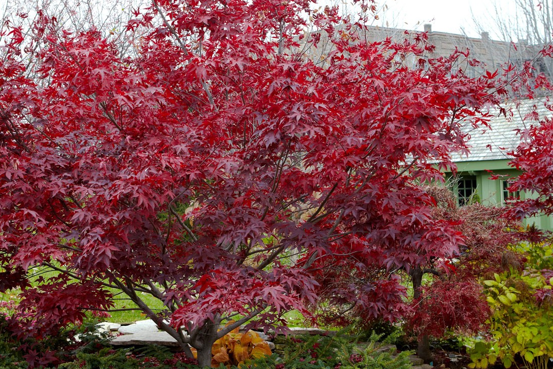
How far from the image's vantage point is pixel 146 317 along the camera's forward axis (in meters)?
8.47

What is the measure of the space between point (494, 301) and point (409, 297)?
89cm

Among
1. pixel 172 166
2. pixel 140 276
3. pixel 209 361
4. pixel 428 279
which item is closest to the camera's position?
pixel 172 166

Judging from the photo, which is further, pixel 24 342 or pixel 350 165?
pixel 24 342

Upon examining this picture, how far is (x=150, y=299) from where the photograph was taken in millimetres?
9385

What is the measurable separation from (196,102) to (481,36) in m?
17.0

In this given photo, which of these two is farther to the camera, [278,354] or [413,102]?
[278,354]

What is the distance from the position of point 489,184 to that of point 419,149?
9505 millimetres

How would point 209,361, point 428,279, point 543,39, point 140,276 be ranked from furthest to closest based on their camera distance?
point 543,39
point 428,279
point 209,361
point 140,276

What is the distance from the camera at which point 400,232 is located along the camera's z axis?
4297 mm

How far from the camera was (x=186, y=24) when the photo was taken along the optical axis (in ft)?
15.6

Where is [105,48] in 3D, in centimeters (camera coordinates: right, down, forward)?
(-106, -84, 409)

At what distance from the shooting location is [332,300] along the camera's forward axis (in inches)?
228

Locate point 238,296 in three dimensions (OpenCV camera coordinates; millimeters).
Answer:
(-207, 607, 3667)

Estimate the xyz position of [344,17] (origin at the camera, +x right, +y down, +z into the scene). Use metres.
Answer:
(1.05, -2.60, 10.45)

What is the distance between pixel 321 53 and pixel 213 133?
251 inches

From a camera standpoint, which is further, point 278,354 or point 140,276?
point 278,354

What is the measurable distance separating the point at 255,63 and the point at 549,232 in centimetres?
361

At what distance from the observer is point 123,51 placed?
39.8 feet

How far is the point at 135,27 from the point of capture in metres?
5.39

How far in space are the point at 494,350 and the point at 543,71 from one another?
52.0ft

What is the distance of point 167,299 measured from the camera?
13.9 ft

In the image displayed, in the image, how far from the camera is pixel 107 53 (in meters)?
4.15
